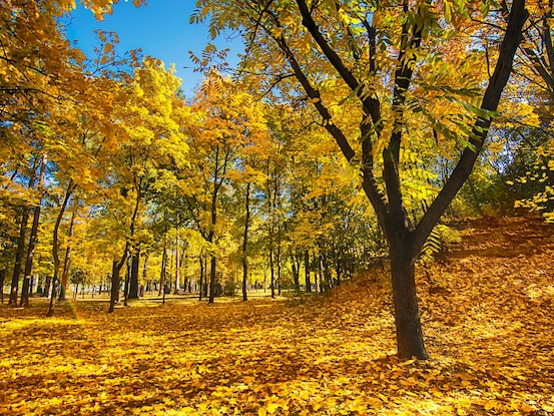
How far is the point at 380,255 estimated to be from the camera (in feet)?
32.3

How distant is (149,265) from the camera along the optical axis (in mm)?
37704

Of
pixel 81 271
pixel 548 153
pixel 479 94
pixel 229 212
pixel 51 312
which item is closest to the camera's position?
pixel 479 94

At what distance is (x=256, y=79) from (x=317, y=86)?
106 cm

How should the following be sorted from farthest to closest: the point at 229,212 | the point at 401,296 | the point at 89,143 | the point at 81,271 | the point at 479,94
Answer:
1. the point at 81,271
2. the point at 229,212
3. the point at 89,143
4. the point at 401,296
5. the point at 479,94

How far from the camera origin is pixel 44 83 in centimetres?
468

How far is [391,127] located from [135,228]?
12501mm

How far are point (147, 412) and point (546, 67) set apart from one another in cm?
1011

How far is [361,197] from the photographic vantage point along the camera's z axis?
541 centimetres

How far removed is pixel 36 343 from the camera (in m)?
6.79

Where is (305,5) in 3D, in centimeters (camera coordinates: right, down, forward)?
(33, -237, 353)

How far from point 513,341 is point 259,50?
665cm

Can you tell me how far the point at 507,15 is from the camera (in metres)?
5.44

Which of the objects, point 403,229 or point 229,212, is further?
point 229,212

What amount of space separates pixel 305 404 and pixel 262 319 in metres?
5.98

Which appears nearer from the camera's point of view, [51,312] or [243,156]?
[51,312]

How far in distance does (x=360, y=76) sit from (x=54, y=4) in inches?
162

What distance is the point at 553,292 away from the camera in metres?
7.41

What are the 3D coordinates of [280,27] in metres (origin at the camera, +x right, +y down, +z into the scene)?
(0.04, -2.43, 4.07)

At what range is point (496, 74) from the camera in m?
3.75

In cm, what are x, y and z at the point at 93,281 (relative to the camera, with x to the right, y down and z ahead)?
(-2647, 1057, 4469)

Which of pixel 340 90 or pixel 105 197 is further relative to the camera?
pixel 105 197

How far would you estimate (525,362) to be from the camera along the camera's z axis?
4.23 m
